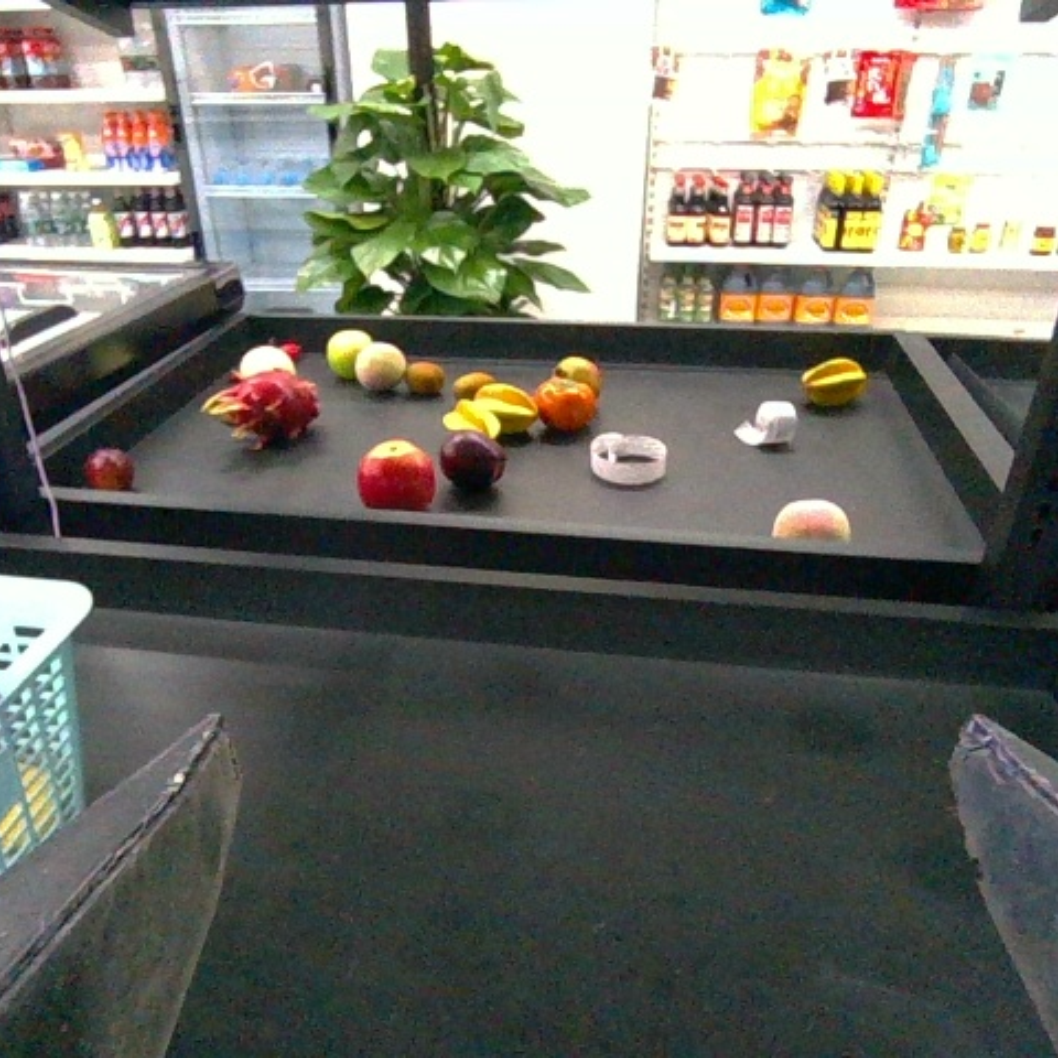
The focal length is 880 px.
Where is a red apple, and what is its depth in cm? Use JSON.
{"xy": [393, 474], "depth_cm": 105.6}
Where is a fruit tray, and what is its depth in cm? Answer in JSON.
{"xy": [907, 457], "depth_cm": 117.5}
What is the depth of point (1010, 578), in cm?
76.6
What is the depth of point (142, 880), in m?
0.08
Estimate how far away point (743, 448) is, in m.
1.22
